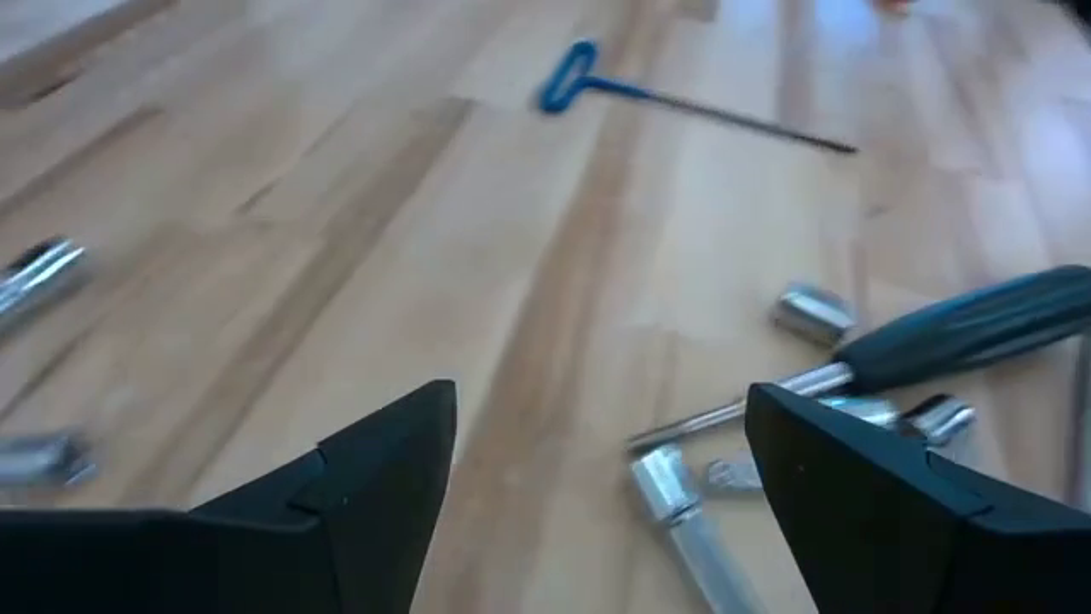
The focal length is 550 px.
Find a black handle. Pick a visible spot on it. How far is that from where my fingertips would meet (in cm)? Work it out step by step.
Where the fingertips would meet: at (601, 408), depth ≈ 11.0 cm
Black handle: at (1010, 318), depth ≈ 19.7 cm
Ahead = object depth - fingertip depth = 19.7 - 11.0 = 8.7 cm
Right of the fingertips ≈ 15.6 cm
Down from the fingertips ≈ -1.7 cm
Distance = sqrt(ahead^2 + right^2 + down^2) = sqrt(8.7^2 + 15.6^2 + (-1.7)^2) = 17.9 cm
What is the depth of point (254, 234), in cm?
22.7
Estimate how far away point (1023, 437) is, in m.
0.196
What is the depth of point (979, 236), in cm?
26.3
